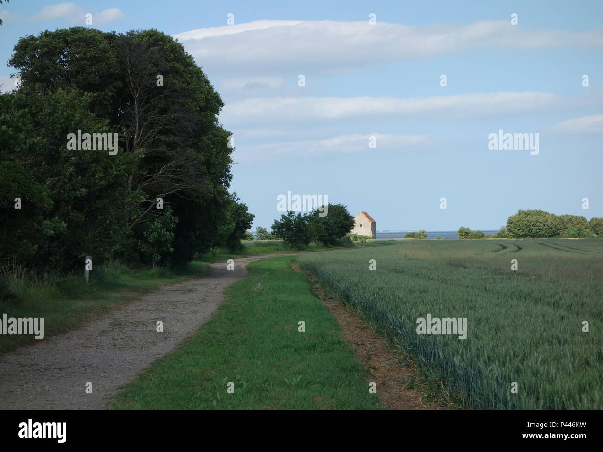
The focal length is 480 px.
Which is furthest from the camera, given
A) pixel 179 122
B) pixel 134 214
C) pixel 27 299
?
pixel 179 122

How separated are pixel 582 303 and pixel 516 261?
14357 mm

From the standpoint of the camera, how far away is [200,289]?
2252cm

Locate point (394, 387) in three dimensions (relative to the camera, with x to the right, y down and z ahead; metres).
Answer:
(1.46, 2.54, 7.61)

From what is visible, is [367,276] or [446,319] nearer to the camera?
[446,319]

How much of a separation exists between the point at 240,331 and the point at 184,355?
2636 millimetres

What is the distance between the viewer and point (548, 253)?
119ft

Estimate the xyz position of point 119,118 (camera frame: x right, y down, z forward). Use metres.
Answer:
(-10.21, -6.05, 27.27)

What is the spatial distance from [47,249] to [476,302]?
13217 millimetres

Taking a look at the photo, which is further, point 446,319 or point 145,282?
point 145,282

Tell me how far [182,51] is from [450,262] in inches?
824

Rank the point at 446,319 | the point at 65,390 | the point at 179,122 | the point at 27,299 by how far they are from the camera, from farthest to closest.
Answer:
the point at 179,122 > the point at 27,299 > the point at 446,319 > the point at 65,390

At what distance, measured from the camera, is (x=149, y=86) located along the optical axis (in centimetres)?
2664

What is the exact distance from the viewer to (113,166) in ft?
58.0

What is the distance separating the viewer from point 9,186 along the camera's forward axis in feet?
36.7

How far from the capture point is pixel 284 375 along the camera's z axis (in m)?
7.69

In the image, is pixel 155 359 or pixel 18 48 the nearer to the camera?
pixel 155 359

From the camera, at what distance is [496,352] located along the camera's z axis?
646 centimetres

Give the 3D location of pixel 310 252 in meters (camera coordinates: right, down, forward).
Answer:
(1.12, 3.51, 63.59)

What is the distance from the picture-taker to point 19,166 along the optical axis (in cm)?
1190

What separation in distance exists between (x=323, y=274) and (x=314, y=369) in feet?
50.9

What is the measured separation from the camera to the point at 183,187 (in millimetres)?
25822

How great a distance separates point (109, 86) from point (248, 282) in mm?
12296
